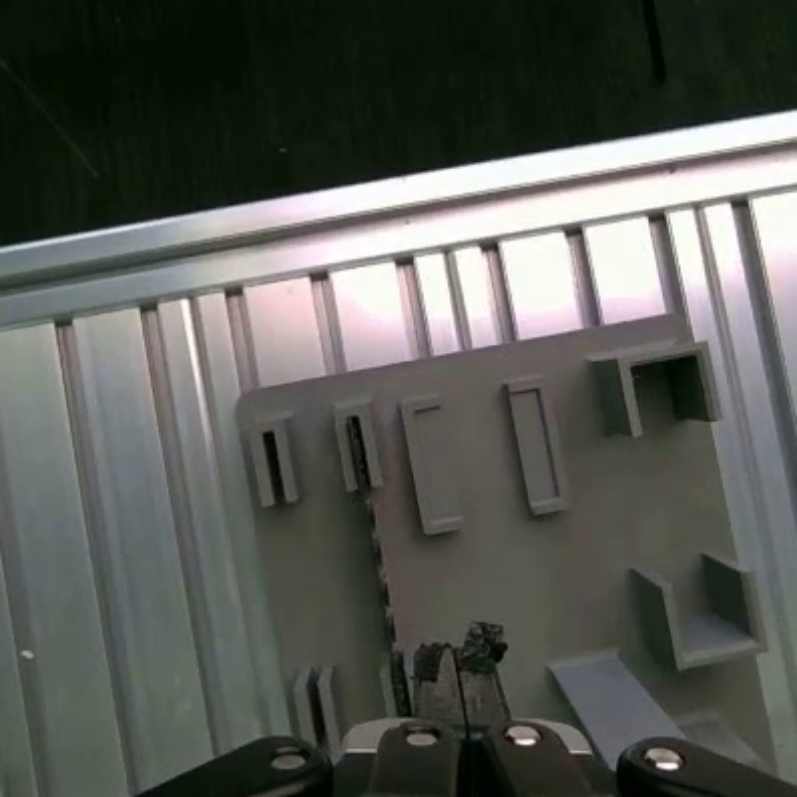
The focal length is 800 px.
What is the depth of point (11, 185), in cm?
119.1
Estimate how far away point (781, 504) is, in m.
0.363
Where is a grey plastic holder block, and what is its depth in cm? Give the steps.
Pixel: (723, 631)
Edges: (641, 623), (755, 598)
Apparent size = √((755 - 641)² + (623 - 598)²) = 117 px
True size ≈ 4.8 cm
Depth = focal length · true size / apparent size = 800 · 4.8 / 117 = 32.8 cm
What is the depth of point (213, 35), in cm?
120.7
